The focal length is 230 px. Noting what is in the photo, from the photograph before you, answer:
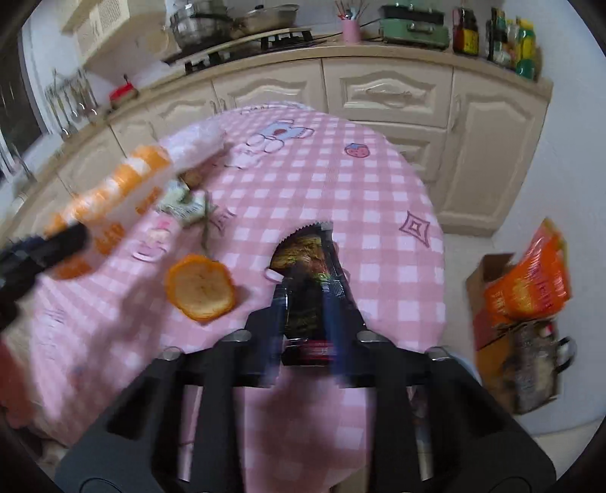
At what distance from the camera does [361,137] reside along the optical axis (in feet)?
0.84

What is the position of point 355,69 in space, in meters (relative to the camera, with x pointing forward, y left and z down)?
(0.564, -0.153, -0.490)

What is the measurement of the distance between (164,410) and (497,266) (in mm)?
1019

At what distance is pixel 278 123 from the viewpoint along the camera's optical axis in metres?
0.32

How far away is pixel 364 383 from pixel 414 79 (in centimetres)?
75.7

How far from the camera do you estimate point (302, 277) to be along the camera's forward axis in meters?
0.13

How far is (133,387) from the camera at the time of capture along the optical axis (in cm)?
4.6

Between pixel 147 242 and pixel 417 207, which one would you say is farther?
pixel 147 242

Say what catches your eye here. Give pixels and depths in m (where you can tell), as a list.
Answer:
- dark snack packet (308, 273): 0.128 m
- orange peel (200, 286): 0.124 m
- dark bag (530, 364)
- orange bag (526, 280)

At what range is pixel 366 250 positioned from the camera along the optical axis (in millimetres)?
150

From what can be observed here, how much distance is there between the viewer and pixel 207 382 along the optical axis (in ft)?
0.18

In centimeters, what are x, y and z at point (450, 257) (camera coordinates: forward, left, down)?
(90.6, -65.4, 10.7)

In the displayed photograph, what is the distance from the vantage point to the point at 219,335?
12.5 centimetres

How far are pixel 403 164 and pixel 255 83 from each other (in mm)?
680

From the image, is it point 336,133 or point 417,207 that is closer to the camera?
point 417,207

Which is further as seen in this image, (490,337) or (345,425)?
(490,337)

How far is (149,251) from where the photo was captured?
0.599 feet

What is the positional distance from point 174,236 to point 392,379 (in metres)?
0.20
